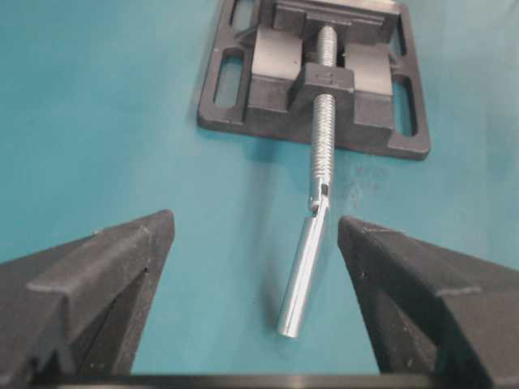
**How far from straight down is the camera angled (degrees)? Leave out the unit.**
36

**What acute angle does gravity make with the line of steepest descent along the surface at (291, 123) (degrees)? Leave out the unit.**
3

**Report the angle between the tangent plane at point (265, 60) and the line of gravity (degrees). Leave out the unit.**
88

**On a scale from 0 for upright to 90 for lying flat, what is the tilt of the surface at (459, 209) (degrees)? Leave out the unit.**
90

